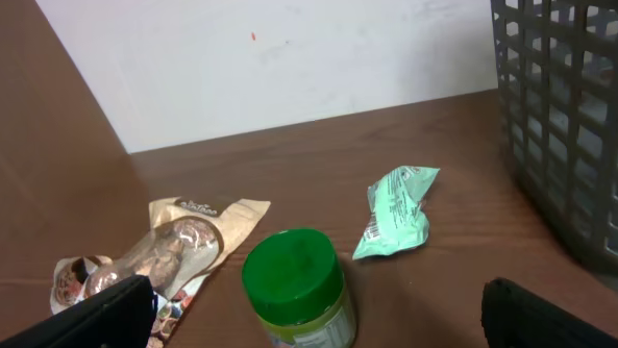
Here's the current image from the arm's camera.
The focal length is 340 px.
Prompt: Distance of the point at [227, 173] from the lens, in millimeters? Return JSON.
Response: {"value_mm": 547}

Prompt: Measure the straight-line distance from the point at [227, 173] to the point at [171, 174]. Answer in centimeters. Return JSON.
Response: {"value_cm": 12.5}

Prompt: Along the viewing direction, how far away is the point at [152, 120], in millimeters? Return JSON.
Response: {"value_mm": 688}

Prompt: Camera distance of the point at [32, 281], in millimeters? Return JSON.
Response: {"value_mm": 435}

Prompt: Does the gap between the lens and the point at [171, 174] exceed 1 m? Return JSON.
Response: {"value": false}

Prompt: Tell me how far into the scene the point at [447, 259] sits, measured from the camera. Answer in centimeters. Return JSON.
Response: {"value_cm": 29.7}

